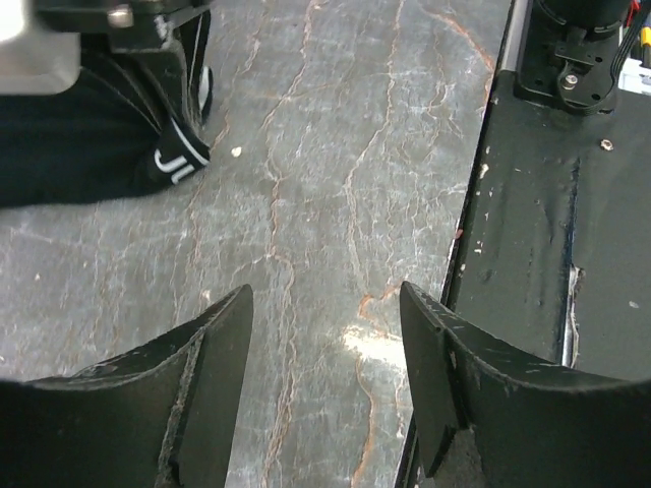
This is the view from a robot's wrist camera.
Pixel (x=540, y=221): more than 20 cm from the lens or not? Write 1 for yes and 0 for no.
1
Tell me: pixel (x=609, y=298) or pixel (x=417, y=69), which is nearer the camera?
pixel (x=609, y=298)
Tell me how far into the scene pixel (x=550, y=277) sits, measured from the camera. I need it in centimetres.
22.9 cm
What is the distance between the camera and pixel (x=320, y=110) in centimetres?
28.0 cm
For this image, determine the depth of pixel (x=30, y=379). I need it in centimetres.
19.9 cm
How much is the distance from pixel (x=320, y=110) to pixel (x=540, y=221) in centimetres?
16.2 cm
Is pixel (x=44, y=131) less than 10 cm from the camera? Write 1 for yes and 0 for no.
0
